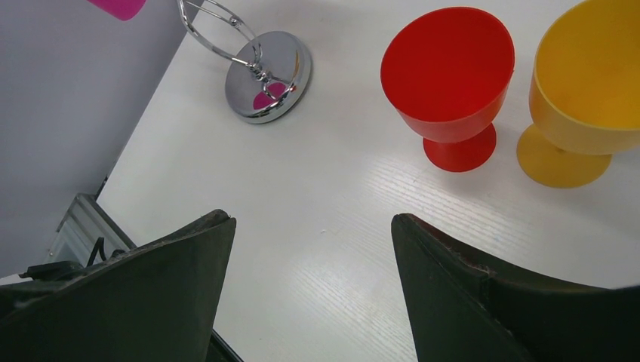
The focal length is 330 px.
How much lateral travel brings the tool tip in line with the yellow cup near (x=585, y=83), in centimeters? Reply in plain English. I need to move sideways to line up with the yellow cup near (x=585, y=83), and the move is 19.6 centimeters to the right.
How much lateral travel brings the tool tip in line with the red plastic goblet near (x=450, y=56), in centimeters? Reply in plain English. I need to move sideways to line up with the red plastic goblet near (x=450, y=56), and the move is 10.3 centimeters to the right.
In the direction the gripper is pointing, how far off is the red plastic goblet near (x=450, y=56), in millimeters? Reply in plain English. Ignoring sideways offset, the red plastic goblet near (x=450, y=56) is ahead of the fingertips along the tool axis by 147 millimeters.
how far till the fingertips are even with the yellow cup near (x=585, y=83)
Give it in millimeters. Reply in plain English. Measured along the approach axis, the fingertips are short of the yellow cup near (x=585, y=83) by 121 millimeters.
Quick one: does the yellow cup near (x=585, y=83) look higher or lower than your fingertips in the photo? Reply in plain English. In the photo, the yellow cup near (x=585, y=83) appears higher than the fingertips.
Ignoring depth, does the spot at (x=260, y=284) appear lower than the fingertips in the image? Yes.
